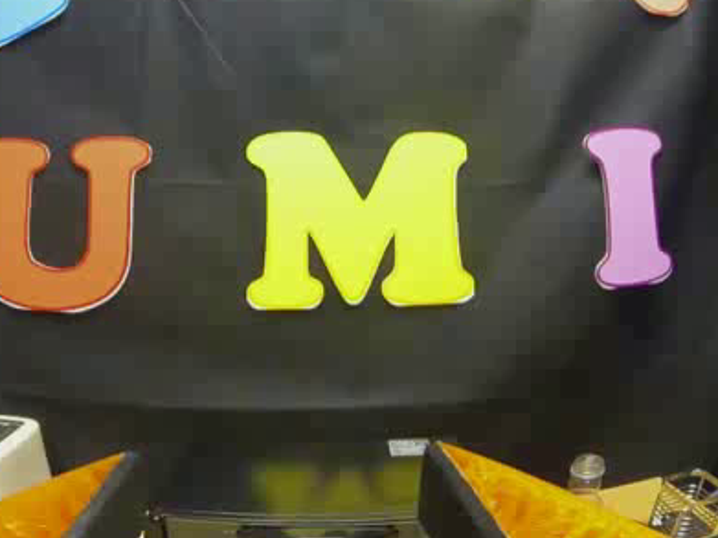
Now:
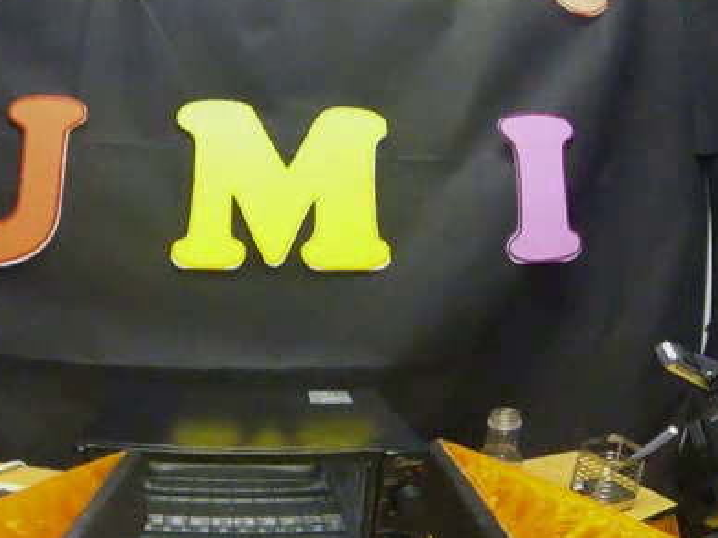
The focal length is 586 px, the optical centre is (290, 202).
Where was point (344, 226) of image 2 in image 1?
[425, 259]
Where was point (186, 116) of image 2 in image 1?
[255, 150]
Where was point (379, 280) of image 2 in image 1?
[463, 312]
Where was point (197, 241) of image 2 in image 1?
[273, 281]
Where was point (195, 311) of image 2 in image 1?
[275, 351]
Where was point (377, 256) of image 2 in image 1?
[460, 288]
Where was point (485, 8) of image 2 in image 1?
[562, 14]
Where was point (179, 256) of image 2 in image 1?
[255, 297]
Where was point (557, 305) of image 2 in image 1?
[646, 330]
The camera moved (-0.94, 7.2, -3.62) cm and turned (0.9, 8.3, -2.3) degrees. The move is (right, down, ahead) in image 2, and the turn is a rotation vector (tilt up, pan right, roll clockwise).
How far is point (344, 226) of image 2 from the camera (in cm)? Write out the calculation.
In image 1: (425, 259)
Lens distortion: too large to triangulate
Depth ≈ 90.7 cm
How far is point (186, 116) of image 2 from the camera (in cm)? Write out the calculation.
In image 1: (255, 150)
Lens distortion: too large to triangulate
Depth ≈ 88.5 cm
